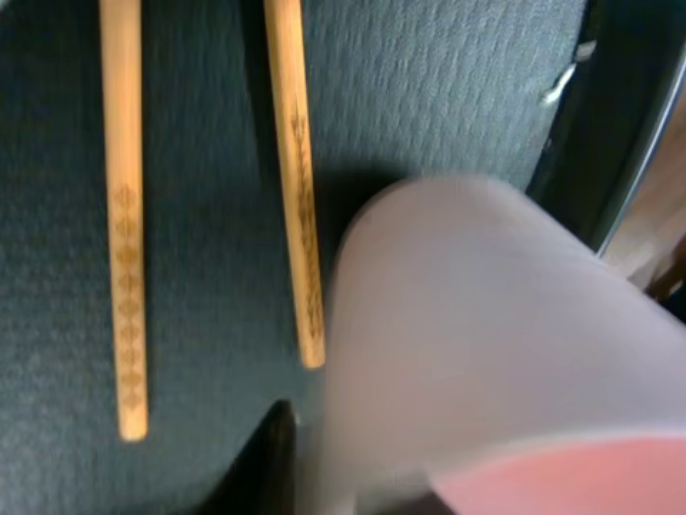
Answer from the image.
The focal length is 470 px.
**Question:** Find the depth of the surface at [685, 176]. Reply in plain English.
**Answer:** 17.7 centimeters, roughly.

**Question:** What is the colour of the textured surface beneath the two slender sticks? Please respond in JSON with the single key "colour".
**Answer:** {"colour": "dark grey"}

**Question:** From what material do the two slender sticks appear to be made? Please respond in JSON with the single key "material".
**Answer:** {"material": "wood"}

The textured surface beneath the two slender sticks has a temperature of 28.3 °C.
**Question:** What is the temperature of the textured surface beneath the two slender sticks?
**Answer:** The temperature of the textured surface is 28.3 °C.

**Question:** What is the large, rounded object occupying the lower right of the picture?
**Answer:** A cup

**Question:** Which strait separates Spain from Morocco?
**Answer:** The Strait of Gibraltar separates Spain from Morocco.

